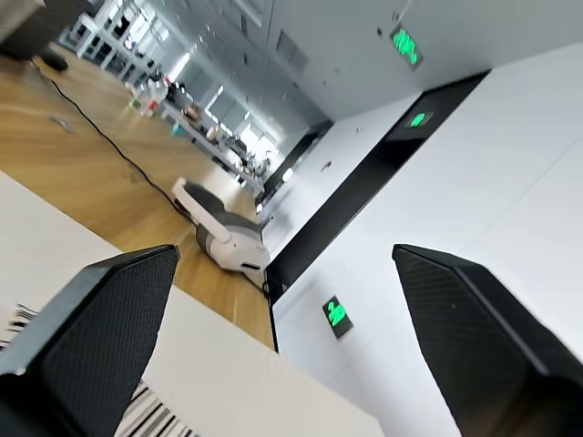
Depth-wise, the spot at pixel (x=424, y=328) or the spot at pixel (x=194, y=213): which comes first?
the spot at pixel (x=424, y=328)
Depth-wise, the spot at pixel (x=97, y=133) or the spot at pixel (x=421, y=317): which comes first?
the spot at pixel (x=421, y=317)
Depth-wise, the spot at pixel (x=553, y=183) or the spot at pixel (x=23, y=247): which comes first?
the spot at pixel (x=23, y=247)
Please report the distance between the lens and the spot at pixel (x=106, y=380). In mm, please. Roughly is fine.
64 millimeters
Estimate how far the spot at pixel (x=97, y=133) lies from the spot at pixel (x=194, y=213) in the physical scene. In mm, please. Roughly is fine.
384 millimeters
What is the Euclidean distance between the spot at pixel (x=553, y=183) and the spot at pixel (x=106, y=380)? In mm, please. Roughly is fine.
1456 millimeters
